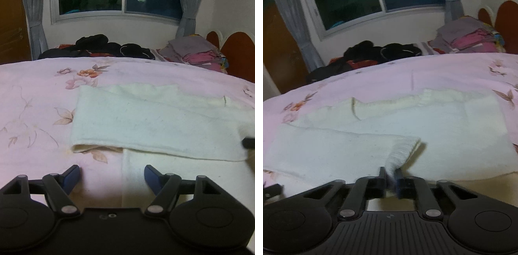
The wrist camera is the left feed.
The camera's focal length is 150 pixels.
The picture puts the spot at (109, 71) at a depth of 13.3 inches.
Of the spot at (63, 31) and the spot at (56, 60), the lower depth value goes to the spot at (56, 60).
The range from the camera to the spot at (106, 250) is 1.4 inches.
